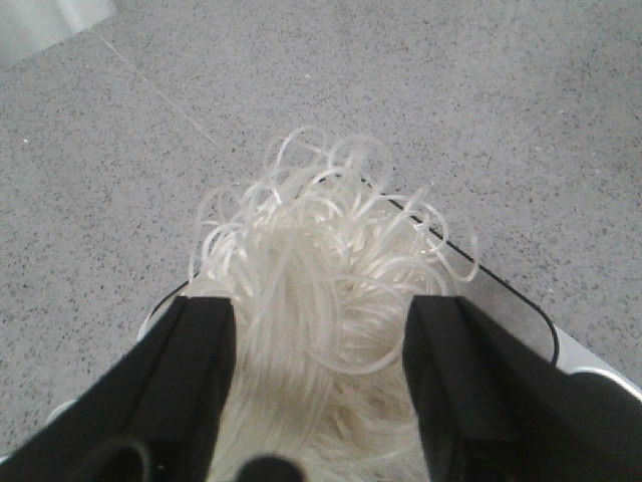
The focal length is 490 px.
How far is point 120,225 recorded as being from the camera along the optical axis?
305 mm

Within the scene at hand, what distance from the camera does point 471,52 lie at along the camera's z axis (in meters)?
0.376

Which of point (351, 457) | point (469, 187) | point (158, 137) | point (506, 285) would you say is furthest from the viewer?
point (158, 137)

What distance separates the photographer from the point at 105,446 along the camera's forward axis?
0.068 meters

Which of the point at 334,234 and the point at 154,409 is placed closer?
the point at 154,409

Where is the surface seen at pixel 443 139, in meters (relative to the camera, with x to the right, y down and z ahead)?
(0.081, -0.053, 0.327)

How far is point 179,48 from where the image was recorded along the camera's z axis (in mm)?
410

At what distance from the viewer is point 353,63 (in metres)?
0.380

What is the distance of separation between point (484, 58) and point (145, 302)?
292mm

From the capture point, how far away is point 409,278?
0.515 feet

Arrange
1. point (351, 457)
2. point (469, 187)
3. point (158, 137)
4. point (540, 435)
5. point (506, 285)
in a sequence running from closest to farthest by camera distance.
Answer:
point (540, 435) → point (351, 457) → point (506, 285) → point (469, 187) → point (158, 137)

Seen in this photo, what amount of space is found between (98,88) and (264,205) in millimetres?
274

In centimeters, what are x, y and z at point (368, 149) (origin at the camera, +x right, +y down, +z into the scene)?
(3.1, -4.6, 32.7)

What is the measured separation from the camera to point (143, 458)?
7.1 centimetres

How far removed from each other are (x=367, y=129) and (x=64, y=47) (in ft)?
0.911

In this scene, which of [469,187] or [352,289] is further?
[469,187]

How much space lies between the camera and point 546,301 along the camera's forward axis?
0.835 feet

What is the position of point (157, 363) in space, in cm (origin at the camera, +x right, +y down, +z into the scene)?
(-2.9, 2.5, 8.7)

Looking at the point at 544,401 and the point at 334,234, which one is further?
the point at 334,234

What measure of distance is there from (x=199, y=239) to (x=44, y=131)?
0.166 m

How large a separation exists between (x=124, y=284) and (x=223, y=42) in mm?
227

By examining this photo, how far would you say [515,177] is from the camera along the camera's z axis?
0.304 m

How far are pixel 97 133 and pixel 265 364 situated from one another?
28.2 cm
